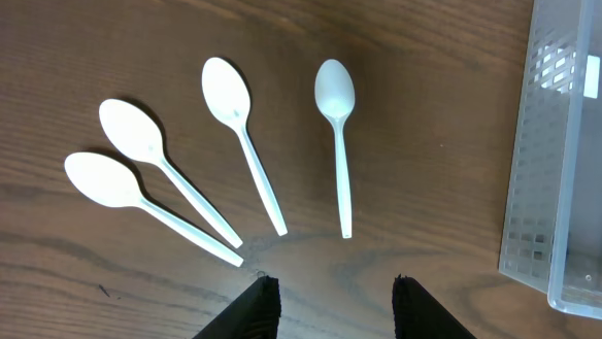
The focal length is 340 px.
From the end effector fingertips to the white plastic spoon at [131, 129] it is 27.5 centimeters.
Aligning the TCP with the white handle at [198, 237] requires a shift to the left.
The white handle at [198, 237] lies ahead of the gripper tips, along the gripper axis, by 16.8 centimeters.
